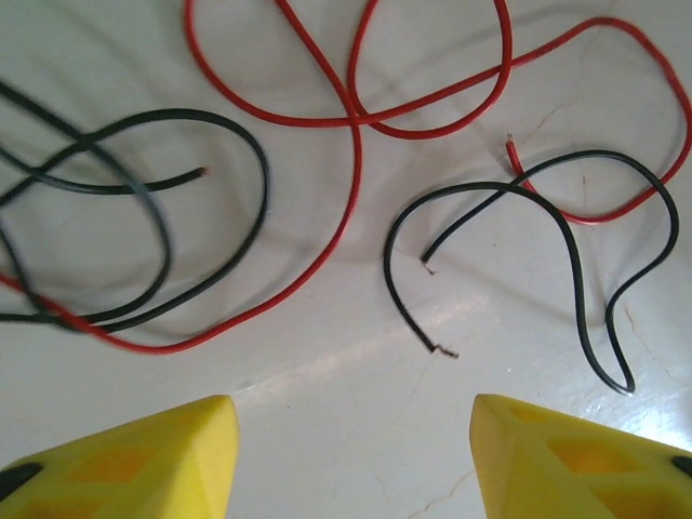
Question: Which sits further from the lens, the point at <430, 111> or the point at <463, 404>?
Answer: the point at <463, 404>

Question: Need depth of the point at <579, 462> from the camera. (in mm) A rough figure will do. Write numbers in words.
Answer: seventy-one millimetres

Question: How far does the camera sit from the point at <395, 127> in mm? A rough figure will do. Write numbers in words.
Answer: one hundred sixty-six millimetres

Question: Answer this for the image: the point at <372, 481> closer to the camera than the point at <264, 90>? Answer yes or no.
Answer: no

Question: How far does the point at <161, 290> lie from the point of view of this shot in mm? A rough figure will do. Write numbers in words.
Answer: one hundred fifty-six millimetres

